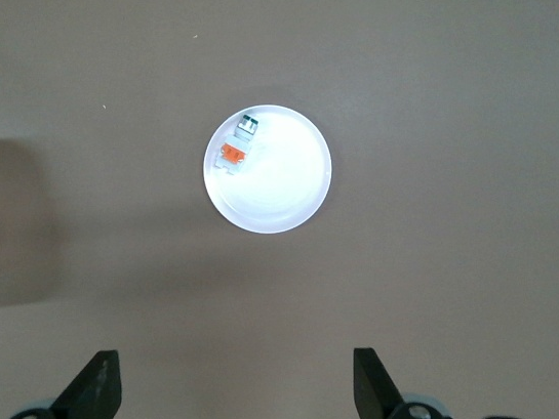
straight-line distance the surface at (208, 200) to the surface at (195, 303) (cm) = 16.4
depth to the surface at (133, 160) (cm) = 58.3
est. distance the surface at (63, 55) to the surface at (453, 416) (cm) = 81.9
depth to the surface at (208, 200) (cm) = 59.3
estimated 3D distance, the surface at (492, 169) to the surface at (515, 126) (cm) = 6.8
